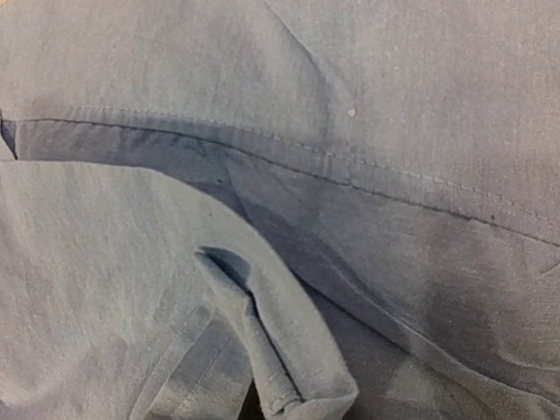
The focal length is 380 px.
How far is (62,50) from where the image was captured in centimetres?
18.2

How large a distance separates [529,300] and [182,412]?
0.12 metres

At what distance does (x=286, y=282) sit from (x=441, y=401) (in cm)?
5.4

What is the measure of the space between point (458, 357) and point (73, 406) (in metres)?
0.16

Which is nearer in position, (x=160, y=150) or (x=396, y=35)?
(x=396, y=35)

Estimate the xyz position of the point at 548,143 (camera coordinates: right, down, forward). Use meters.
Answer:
(0.068, -0.016, 0.077)

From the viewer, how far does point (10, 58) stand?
209 millimetres

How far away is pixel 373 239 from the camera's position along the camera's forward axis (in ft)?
0.32

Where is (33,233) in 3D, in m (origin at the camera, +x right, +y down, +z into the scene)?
(-0.122, 0.013, 0.158)

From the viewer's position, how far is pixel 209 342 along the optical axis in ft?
0.39

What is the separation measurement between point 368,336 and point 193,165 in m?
0.08

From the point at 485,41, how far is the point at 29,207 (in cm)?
20.5

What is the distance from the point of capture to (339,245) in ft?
0.33

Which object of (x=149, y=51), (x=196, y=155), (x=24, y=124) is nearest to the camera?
(x=196, y=155)

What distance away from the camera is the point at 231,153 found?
11.9 cm

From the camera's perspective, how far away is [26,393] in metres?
0.15

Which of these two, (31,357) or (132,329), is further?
(31,357)

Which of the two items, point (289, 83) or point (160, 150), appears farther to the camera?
point (160, 150)

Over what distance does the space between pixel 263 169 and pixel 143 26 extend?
0.10 meters

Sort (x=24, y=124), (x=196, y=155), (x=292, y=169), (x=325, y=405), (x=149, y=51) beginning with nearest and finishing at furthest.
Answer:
1. (x=325, y=405)
2. (x=292, y=169)
3. (x=196, y=155)
4. (x=149, y=51)
5. (x=24, y=124)

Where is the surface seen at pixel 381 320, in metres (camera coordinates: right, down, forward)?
(0.026, 0.029, 0.092)

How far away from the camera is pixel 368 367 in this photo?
0.09m

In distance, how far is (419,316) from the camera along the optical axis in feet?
0.29
